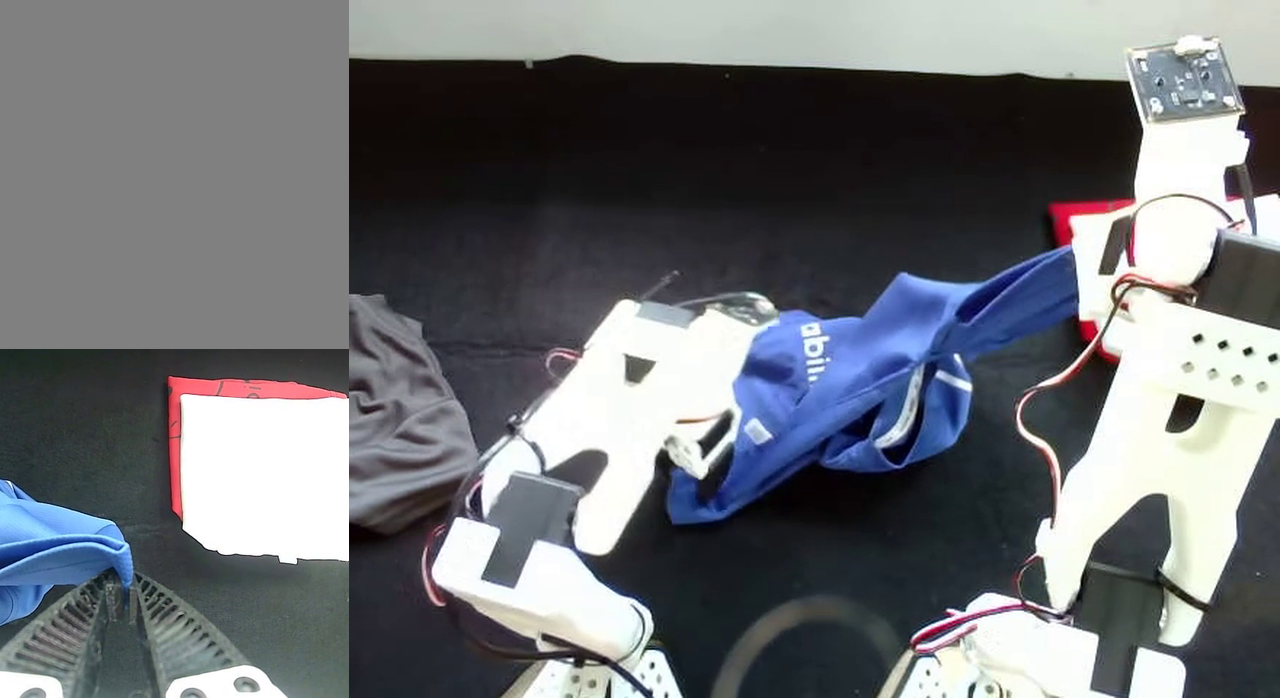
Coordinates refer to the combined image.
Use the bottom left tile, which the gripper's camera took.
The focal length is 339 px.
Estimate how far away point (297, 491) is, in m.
0.30
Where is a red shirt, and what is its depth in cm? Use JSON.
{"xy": [175, 439], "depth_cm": 31.3}
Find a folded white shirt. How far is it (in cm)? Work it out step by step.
Location: (273, 476)
Edges: (265, 555), (272, 381)
Span in pixels = √((272 − 265)² + (555 − 381)²) = 174 px
True span ≈ 16.6 cm
Depth = focal length × true span ÷ span in pixels = 339 × 16.6 ÷ 174 = 32.3 cm
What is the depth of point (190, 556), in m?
0.32
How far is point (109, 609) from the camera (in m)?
0.12
